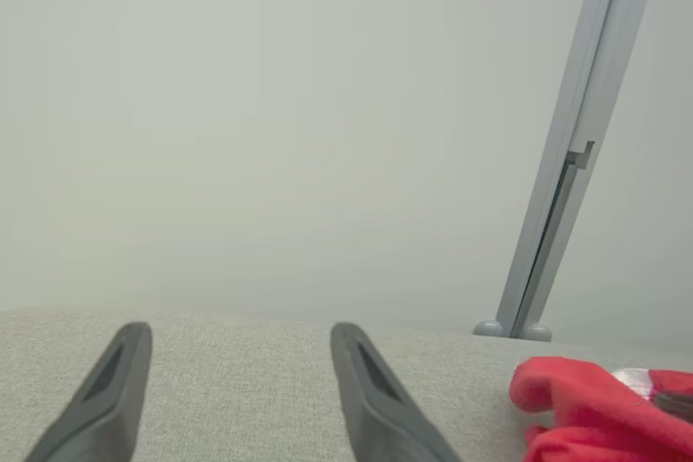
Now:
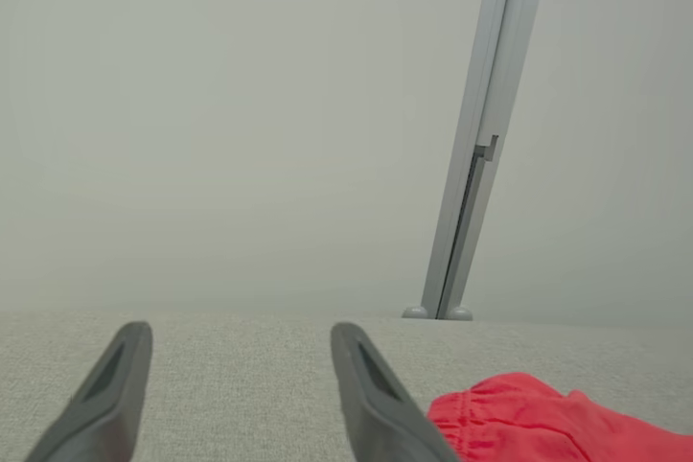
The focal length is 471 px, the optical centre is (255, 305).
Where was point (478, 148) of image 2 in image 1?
[571, 154]
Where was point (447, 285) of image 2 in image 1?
[526, 300]
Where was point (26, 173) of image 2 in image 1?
[98, 169]
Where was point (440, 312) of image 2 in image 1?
[516, 329]
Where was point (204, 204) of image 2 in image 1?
[272, 206]
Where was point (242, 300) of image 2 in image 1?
[304, 305]
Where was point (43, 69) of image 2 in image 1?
[120, 67]
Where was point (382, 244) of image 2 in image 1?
[457, 254]
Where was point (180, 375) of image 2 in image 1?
[254, 386]
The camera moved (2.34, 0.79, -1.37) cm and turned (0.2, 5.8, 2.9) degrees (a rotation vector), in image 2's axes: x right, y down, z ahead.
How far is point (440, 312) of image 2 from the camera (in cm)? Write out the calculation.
In image 1: (516, 329)
Lens distortion: small
Corrected for the turn = (516, 329) rotated by (-0.2, -5.8, -2.9) degrees = (458, 318)
Shift in x = 458 - 440 = 18 px
Pixels from centre = 458 - 255 = 203 px
Depth = (focal length × move right - pixels from centre × move ahead) / shift = (471 × 2.34 - 203 × (-1.37)) / 18 = (1102.14 - (-278.11)) / 18 = 1380.25 / 18 = 76.7 cm
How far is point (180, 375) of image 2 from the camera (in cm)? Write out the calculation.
In image 1: (254, 386)
Lens distortion: small
Corrected for the turn = (254, 386) rotated by (-0.2, -5.8, -2.9) degrees = (210, 389)
Shift in x = 210 - 180 = 30 px
Pixels from centre = 210 - 255 = -45 px
Depth = (focal length × move right - pixels from centre × move ahead) / shift = (471 × 2.34 - (-45) × (-1.37)) / 30 = (1102.14 - 61.65) / 30 = 1040.49 / 30 = 34.7 cm
